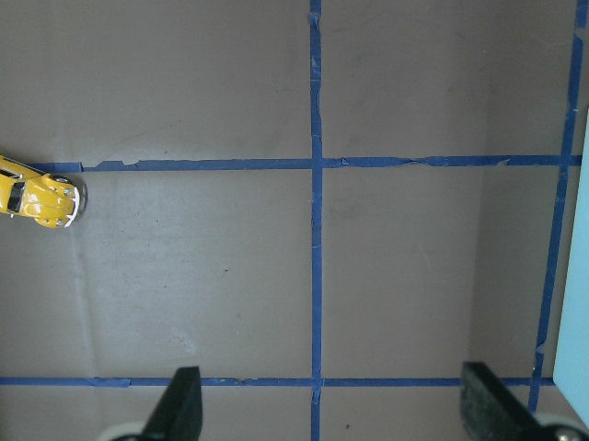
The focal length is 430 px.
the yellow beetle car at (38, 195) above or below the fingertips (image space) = above
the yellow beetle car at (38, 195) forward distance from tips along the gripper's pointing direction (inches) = 9.9
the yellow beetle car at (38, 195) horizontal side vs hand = left
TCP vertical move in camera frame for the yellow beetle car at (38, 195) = up
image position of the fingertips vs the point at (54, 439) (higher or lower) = higher
